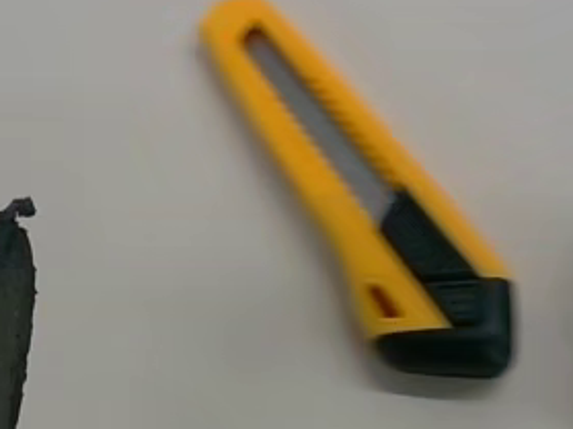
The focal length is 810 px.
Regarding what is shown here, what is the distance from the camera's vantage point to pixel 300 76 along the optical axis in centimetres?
24.5

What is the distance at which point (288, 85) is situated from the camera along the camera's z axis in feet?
0.81

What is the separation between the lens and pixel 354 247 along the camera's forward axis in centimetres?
20.6

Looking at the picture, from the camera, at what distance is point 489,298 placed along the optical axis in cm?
18.4

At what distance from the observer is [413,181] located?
8.34 inches

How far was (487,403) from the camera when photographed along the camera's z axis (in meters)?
0.18

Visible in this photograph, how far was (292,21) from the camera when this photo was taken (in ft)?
0.92

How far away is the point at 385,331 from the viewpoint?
0.19 meters

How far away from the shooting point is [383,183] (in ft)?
0.71
